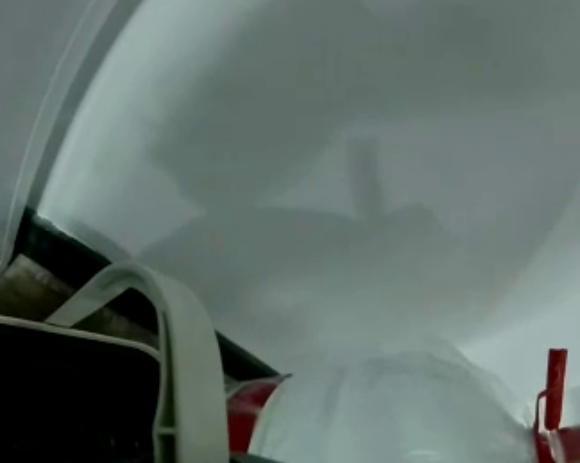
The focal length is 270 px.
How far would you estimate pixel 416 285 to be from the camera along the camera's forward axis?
31.8cm

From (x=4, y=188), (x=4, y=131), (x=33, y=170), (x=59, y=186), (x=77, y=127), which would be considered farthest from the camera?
(x=59, y=186)

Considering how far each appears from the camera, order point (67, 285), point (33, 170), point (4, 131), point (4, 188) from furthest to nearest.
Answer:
1. point (67, 285)
2. point (33, 170)
3. point (4, 188)
4. point (4, 131)

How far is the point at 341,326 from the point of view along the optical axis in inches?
14.34

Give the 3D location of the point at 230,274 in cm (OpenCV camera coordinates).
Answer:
(-6.6, 4.7, 30.1)

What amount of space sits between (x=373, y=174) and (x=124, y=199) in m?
0.219

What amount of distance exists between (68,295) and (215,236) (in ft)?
0.721

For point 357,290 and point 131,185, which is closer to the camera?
point 131,185

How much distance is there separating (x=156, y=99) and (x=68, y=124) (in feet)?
0.263

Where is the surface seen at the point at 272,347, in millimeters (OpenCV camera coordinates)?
(-19, 176, 398)

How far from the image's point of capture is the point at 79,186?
21.3cm

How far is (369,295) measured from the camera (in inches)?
12.89

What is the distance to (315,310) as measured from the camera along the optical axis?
342 millimetres

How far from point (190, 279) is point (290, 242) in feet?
0.416

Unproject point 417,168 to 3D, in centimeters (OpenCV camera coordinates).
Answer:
(10.4, -5.3, 23.5)

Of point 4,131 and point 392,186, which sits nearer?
point 4,131

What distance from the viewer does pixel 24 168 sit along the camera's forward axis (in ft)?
0.461

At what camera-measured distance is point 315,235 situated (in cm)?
27.4

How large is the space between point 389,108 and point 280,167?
0.091 m

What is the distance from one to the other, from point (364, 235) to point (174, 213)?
0.180 metres

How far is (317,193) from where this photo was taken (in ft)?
0.810

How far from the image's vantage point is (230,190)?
0.784ft

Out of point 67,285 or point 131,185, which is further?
point 67,285
